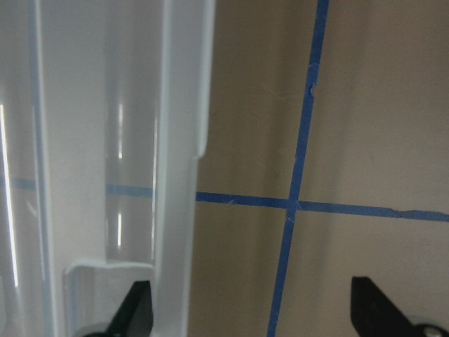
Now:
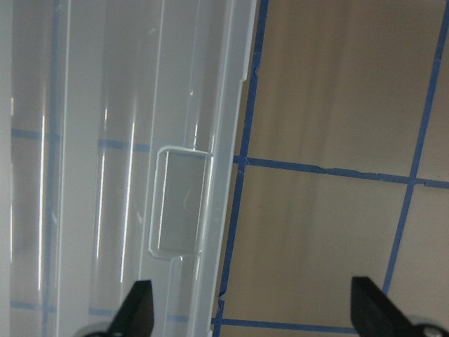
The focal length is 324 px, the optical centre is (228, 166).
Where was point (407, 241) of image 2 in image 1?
out of view
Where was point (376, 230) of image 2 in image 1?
out of view
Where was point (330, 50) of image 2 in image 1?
[413, 57]
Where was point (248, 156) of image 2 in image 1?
[299, 199]
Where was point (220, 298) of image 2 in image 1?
out of view
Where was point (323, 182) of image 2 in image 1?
[397, 228]
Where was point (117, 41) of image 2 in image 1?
[126, 59]
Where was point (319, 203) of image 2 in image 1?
[391, 254]
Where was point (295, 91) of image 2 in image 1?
[363, 114]
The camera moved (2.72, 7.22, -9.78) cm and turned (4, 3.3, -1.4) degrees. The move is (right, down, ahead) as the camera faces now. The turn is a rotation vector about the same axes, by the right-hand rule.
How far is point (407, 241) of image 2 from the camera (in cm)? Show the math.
Same point in image 1: out of view, so can't triangulate
Estimated depth ≈ 47.1 cm
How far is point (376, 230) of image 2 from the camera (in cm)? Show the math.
Same point in image 1: out of view, so can't triangulate
Estimated depth ≈ 46.4 cm
